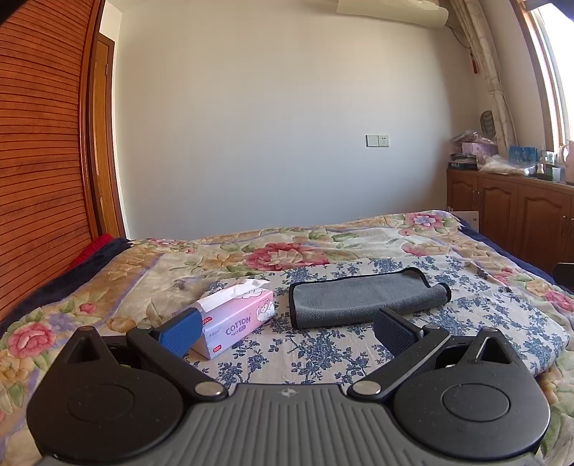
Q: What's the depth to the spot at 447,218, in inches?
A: Looks like 40.2 inches.
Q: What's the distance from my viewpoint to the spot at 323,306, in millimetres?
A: About 467 millimetres from the camera.
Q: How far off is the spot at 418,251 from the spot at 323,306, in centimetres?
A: It comes to 45.8 centimetres.
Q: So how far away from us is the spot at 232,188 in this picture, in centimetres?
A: Close to 175.7 centimetres.
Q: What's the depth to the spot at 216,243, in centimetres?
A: The camera is 102.3 centimetres from the spot at 216,243.
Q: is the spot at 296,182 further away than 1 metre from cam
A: yes
